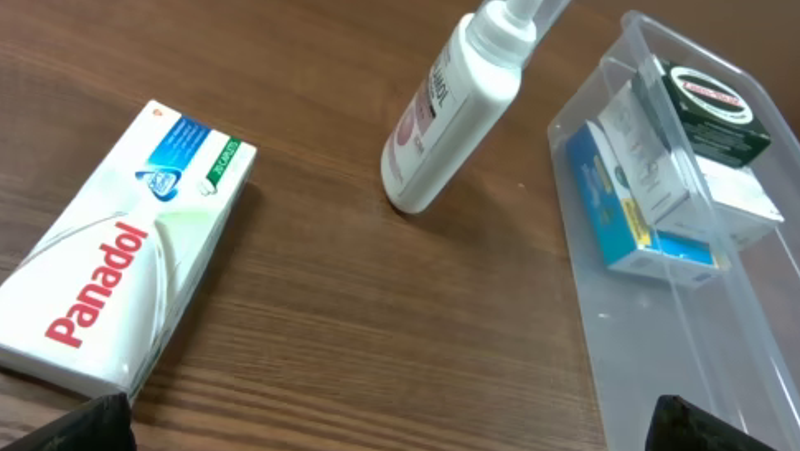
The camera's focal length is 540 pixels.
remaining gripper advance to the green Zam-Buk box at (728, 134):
23.9 centimetres
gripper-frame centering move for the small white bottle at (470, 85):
right 3.4 centimetres, up 2.7 centimetres
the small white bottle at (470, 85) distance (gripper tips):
17.2 centimetres
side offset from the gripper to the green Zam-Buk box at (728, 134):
right 19.9 centimetres
